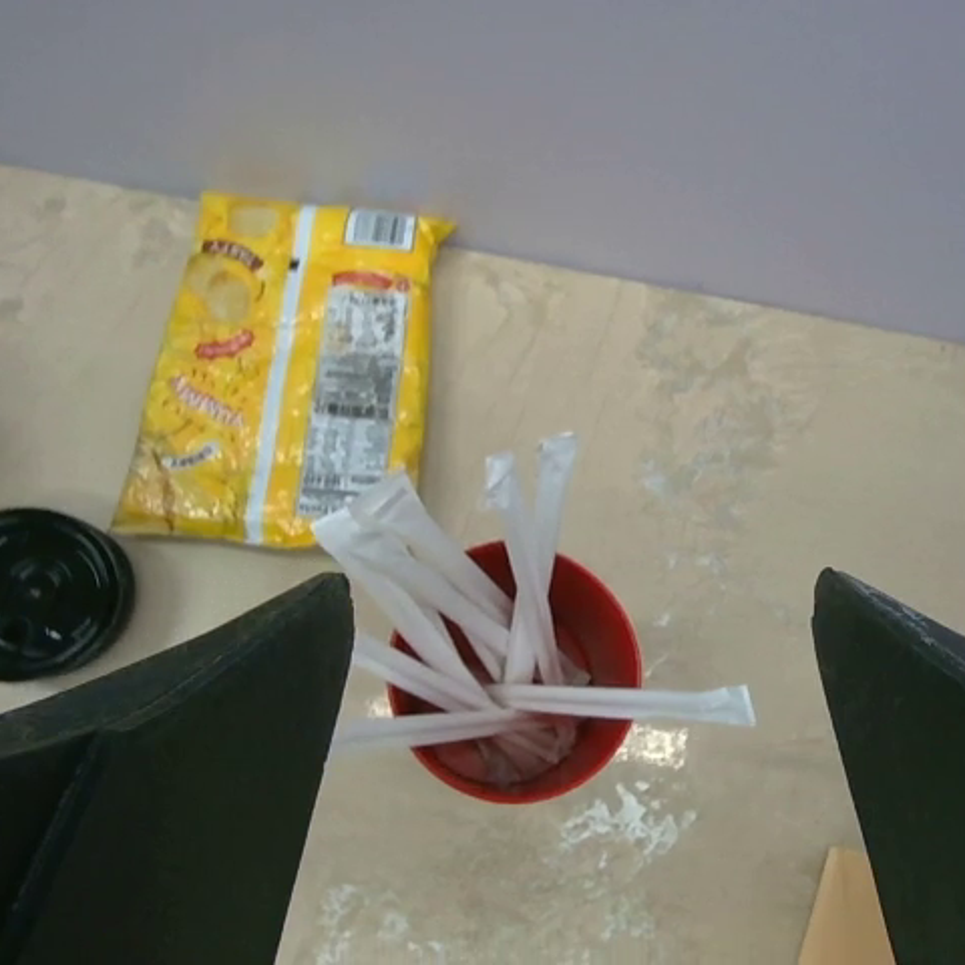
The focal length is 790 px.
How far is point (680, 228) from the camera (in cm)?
51.2
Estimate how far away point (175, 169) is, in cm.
51.6
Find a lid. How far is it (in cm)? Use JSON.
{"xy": [31, 588], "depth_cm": 42.1}
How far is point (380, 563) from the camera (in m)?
0.28
